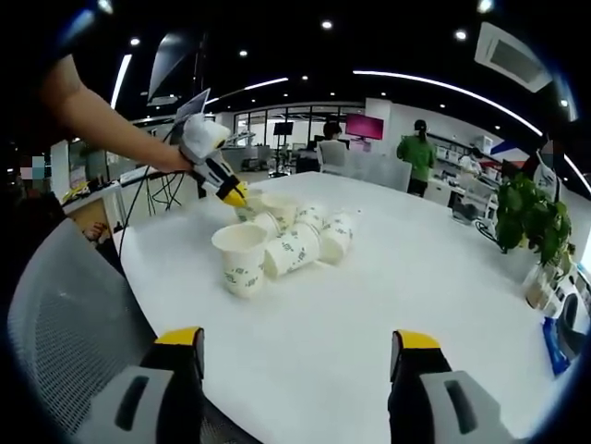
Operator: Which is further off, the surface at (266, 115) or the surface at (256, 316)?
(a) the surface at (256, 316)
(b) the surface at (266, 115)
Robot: b
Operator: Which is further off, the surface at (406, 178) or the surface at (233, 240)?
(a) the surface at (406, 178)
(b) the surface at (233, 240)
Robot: a
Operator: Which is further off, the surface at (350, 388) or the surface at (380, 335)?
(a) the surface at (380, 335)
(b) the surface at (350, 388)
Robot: a
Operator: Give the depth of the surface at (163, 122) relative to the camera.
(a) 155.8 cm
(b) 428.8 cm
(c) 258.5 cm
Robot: b
